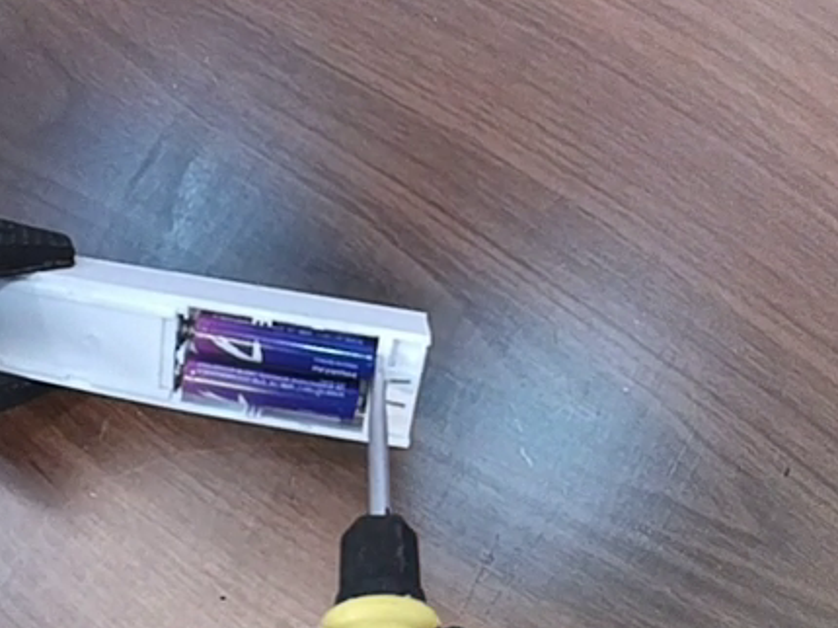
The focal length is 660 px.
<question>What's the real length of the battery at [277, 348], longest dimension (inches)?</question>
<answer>1.7 inches.</answer>
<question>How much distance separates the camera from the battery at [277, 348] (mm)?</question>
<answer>152 millimeters.</answer>
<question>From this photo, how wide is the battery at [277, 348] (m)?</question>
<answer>0.011 meters.</answer>
